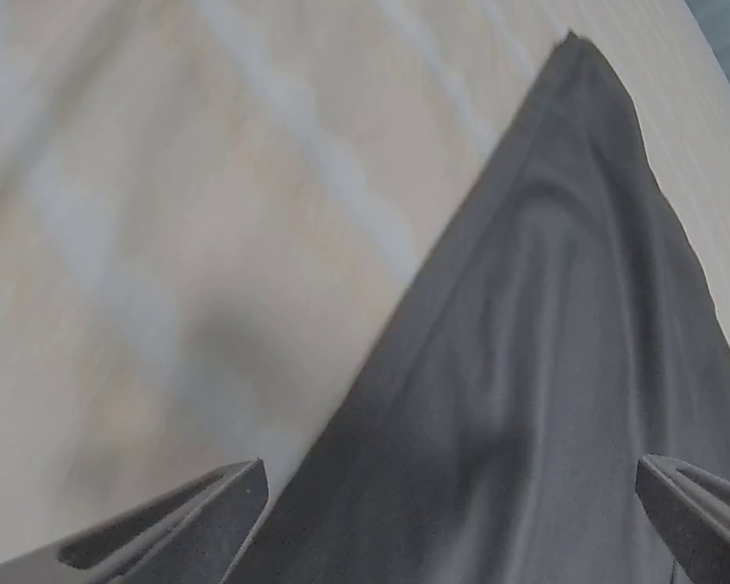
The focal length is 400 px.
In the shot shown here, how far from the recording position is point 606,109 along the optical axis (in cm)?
21.0

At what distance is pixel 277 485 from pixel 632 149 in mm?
267

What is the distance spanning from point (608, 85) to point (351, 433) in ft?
0.859

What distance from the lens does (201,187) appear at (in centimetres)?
11.0

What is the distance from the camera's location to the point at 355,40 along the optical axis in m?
0.144

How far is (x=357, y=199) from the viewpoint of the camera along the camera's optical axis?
0.436 feet

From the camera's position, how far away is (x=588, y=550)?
0.496 feet

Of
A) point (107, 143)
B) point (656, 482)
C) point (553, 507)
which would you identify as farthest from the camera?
point (553, 507)

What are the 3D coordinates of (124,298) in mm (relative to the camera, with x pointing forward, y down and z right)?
(97, 2, -61)

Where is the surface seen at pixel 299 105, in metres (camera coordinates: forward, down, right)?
(0.129, -0.062, -0.023)

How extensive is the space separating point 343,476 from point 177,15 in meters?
0.150

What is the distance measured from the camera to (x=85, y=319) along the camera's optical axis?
9.2 centimetres

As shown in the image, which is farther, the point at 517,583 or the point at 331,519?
the point at 517,583

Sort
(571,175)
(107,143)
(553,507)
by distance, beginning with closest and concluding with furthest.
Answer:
(107,143)
(553,507)
(571,175)

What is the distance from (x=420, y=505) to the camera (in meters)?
0.120

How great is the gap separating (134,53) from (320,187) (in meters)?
0.071

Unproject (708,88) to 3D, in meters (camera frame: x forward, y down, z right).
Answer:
(0.496, -0.363, 0.593)

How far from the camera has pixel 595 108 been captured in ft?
0.680

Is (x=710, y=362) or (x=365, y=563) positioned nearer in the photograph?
(x=365, y=563)

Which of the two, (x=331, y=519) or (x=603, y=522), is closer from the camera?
(x=331, y=519)

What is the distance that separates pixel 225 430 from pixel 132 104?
9.2cm

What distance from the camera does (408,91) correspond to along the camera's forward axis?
0.152 m
